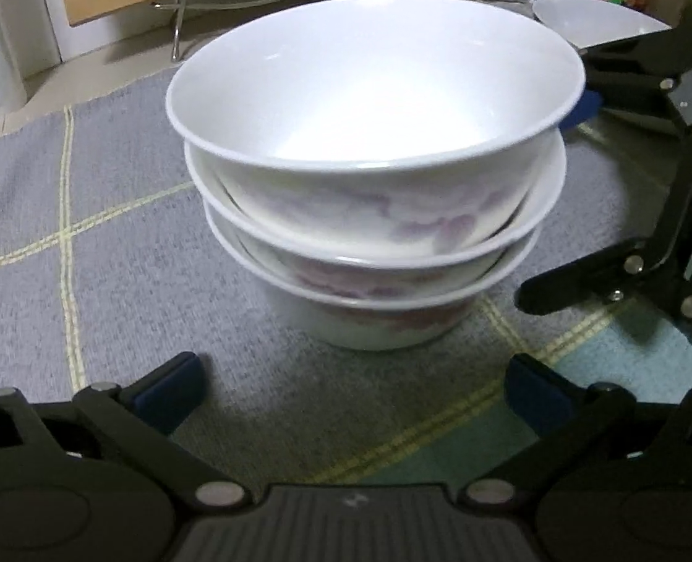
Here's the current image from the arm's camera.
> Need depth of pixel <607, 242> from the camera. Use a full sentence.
The z-distance from the camera to pixel <607, 242> is 19 cm.
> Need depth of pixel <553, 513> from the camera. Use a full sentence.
The z-distance from the camera to pixel <553, 513> is 5 cm.
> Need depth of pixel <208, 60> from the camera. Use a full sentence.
The z-distance from the camera to pixel <208, 60> is 12 cm.
